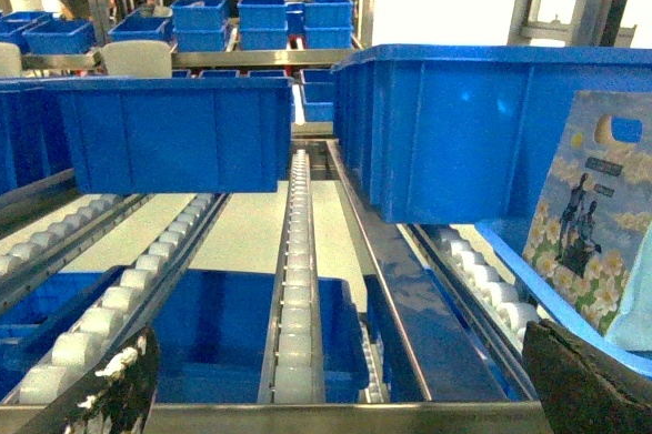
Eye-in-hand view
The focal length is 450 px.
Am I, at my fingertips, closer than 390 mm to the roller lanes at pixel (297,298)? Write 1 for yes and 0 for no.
1
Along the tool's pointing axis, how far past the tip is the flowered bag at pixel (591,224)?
7.1 in
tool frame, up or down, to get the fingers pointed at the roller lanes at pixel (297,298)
down
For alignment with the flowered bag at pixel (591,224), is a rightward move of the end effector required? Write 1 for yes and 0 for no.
1
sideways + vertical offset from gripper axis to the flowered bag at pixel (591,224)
right by 7.1 in, down by 2.8 in
